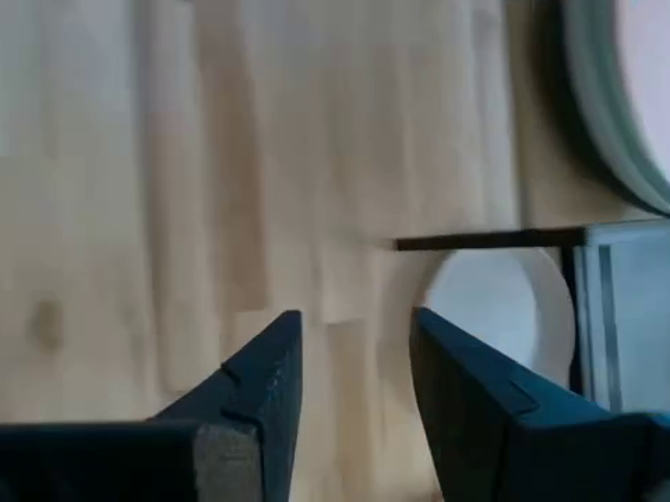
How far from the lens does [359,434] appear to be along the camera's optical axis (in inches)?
14.97

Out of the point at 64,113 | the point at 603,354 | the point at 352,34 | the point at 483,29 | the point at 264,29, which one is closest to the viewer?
the point at 64,113

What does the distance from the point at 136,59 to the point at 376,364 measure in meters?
0.300

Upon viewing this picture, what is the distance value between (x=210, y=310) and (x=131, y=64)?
0.181m

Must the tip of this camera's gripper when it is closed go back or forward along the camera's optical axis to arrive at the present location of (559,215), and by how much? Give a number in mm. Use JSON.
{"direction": "forward", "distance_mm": 159}

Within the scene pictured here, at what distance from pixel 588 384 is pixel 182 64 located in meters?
0.493

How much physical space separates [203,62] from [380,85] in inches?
5.99

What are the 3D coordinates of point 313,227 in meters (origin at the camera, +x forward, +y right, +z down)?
(0.366, -0.018, -0.019)

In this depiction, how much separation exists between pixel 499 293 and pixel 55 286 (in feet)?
1.245

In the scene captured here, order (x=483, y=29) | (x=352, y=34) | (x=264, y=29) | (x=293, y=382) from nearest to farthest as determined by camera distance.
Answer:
(x=293, y=382), (x=264, y=29), (x=352, y=34), (x=483, y=29)

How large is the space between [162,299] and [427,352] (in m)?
0.264

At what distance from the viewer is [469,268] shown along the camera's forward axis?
43.4cm

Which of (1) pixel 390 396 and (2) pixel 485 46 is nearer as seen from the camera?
(1) pixel 390 396

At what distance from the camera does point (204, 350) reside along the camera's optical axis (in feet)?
1.071

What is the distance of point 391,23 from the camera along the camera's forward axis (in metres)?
0.403

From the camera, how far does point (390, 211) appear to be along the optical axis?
39.8 centimetres

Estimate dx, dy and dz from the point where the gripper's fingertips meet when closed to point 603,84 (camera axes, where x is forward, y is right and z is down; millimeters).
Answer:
(115, 125, -100)

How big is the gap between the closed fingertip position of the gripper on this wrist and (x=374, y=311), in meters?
0.284

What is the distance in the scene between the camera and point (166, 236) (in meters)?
0.317

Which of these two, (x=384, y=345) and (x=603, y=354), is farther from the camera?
(x=603, y=354)

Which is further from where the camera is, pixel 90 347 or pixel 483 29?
pixel 483 29

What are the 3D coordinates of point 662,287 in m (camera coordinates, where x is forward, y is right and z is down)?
(2.017, 1.428, 0.162)

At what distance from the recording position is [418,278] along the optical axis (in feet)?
1.346

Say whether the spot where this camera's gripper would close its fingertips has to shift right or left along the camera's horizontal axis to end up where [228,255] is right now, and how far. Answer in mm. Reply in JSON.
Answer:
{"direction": "left", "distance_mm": 86}

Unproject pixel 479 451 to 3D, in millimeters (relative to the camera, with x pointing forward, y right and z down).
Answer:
(71, 23, 31)

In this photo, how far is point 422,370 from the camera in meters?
0.097

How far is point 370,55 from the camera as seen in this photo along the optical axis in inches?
15.46
